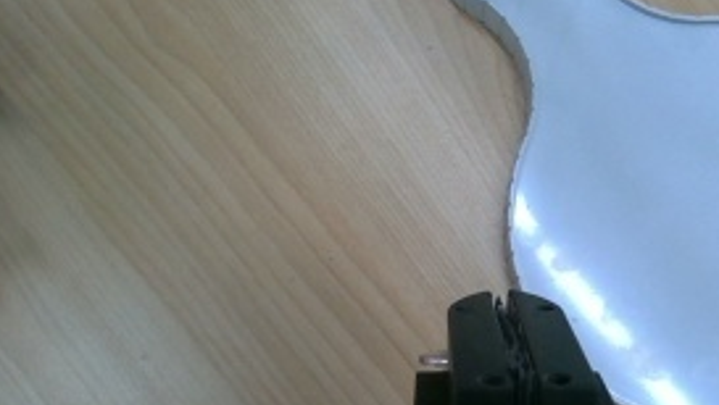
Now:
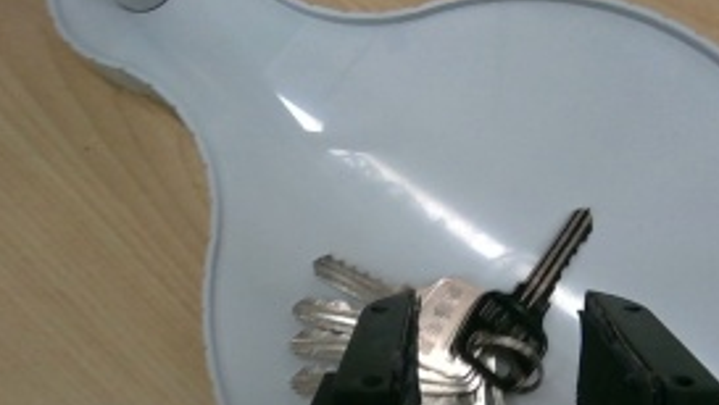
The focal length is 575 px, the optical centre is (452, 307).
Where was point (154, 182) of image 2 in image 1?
[473, 84]
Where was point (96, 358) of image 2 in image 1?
[408, 195]
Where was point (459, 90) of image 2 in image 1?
[709, 81]
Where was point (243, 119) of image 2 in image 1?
[562, 60]
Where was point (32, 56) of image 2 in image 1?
out of view
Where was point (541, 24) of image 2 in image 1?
out of view
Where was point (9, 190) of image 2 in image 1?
[366, 62]
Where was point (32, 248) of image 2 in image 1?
[376, 107]
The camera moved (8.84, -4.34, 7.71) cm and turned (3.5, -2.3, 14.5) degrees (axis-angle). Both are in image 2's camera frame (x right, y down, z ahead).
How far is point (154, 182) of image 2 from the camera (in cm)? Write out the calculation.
Match in image 1: (473, 84)
Lens distortion: small
Without the rotation = (473, 84) rotated by (-3.5, 2.3, -14.5) degrees = (444, 122)
Shift in x = 444 - 154 = 290 px
Pixels from centre = 444 - 452 = -8 px
Depth = (focal length * move right - pixels from centre * move ahead) / shift = (575 * 8.84 - (-8) * 7.71) / 290 = (5083 - (-61.68)) / 290 = 5144.68 / 290 = 17.7 cm
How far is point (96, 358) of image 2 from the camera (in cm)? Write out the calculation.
Match in image 1: (408, 195)
Lens distortion: small
Without the rotation = (408, 195) rotated by (-3.5, 2.3, -14.5) degrees = (409, 242)
Shift in x = 409 - 96 = 313 px
Pixels from centre = 409 - 452 = -43 px
Depth = (focal length * move right - pixels from centre * move ahead) / shift = (575 * 8.84 - (-43) * 7.71) / 313 = (5083 - (-331.53)) / 313 = 5414.53 / 313 = 17.3 cm
